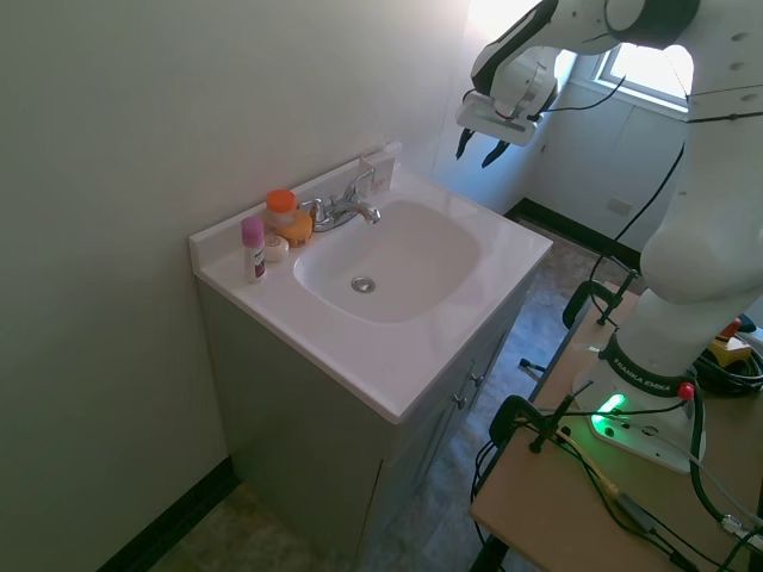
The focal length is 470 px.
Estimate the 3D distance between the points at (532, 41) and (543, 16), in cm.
4.4
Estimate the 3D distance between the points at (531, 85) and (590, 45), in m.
0.182
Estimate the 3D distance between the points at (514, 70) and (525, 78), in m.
0.026
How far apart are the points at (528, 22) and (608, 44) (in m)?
0.142
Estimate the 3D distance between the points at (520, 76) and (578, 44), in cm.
17.1
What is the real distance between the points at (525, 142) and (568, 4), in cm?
43.2
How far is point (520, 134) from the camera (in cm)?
115.1
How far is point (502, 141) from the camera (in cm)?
117.6
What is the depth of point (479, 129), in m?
1.142
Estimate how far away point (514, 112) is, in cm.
107.8
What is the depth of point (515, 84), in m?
0.935
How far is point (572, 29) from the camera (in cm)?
75.1
